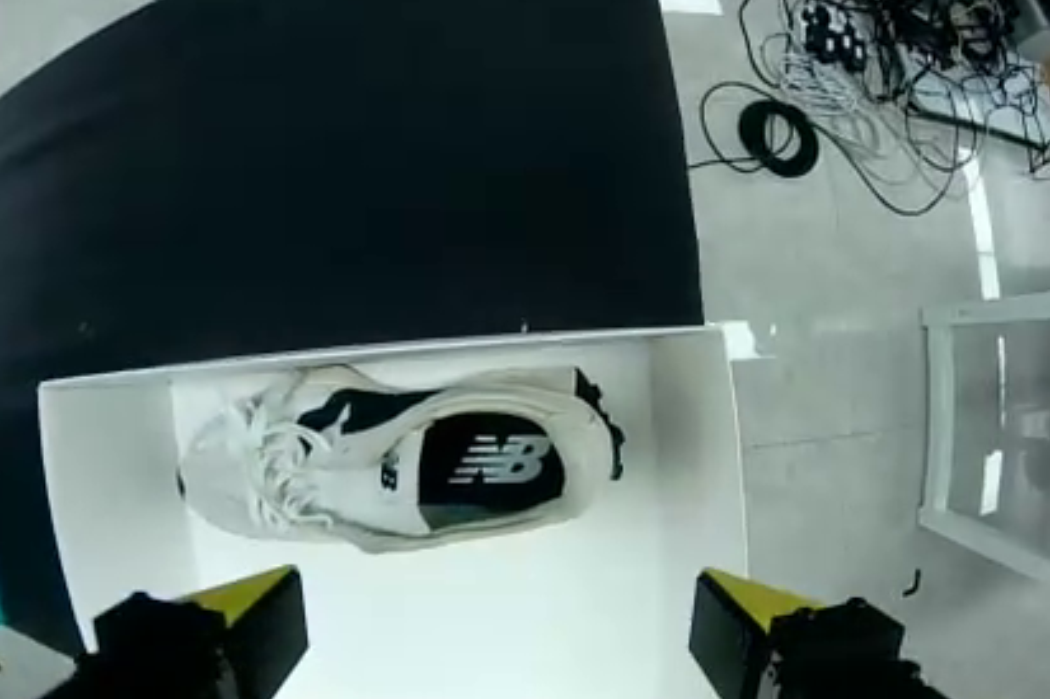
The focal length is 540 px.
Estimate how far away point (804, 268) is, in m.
1.053
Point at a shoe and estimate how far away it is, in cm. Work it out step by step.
Location: (336, 453)
Endpoints: (400, 548), (402, 390)
Apparent size = √((402 − 400)² + (548 − 390)²) = 158 px
Real size ≈ 8.7 cm
Distance from the camera = focal length × real size / apparent size = 540 × 8.7 / 158 = 29.7 cm
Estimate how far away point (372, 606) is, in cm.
36.5
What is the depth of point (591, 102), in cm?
34.0
